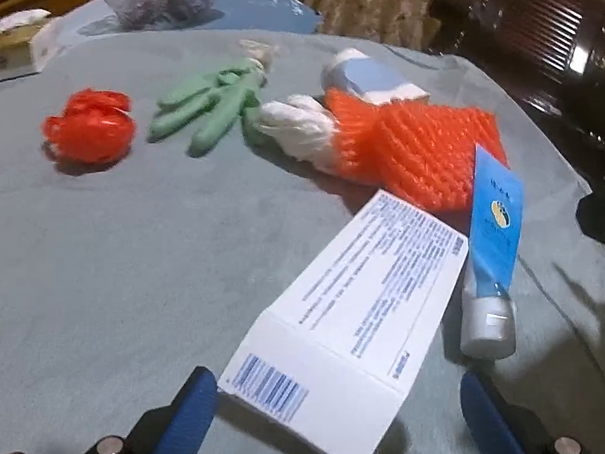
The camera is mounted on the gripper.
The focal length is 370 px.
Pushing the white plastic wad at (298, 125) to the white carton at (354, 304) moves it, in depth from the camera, closer
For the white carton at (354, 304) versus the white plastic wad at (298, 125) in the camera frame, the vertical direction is down.
